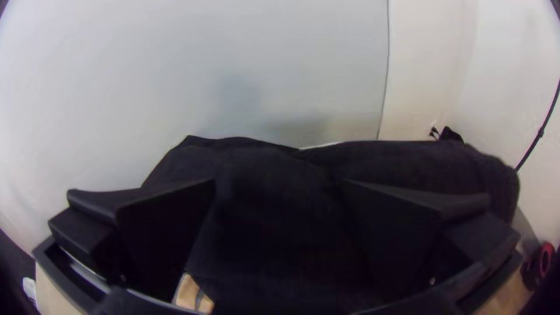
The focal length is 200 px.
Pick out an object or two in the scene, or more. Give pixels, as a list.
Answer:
- black cloth (275,234)

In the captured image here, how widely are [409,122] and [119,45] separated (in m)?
0.88

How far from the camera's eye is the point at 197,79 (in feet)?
1.07

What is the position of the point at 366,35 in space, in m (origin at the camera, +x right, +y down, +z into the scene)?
(0.207, -0.238, 0.411)

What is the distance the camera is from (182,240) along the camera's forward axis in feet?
0.22

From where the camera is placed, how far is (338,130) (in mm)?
558

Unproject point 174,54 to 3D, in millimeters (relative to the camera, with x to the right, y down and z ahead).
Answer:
(-176, -132, 283)

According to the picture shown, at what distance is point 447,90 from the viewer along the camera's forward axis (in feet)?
2.00

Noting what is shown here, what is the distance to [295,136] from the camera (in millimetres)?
503

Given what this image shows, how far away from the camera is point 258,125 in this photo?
44.0 cm

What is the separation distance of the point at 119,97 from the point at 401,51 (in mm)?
658

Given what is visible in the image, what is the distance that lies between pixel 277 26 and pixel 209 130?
0.24m

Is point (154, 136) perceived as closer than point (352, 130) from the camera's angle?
Yes

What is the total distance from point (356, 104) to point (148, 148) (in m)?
0.53

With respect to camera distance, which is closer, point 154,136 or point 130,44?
point 130,44

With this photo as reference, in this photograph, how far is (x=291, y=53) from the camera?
1.222 feet

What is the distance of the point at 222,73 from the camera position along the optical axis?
0.34 meters

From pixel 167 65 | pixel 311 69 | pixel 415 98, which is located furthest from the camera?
pixel 415 98
